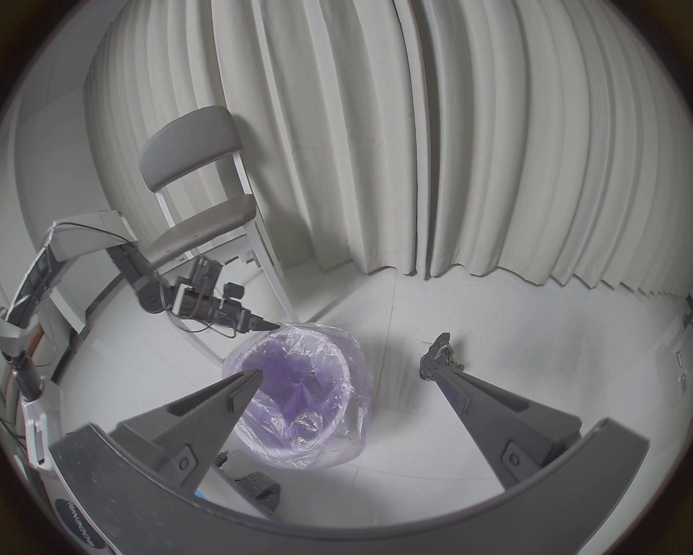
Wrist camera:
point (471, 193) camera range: 0.51 meters.
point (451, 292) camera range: 0.64 meters.
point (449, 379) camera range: 0.08 meters.
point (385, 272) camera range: 0.79 meters.
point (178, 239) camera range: 0.32 meters.
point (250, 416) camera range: 0.22 meters.
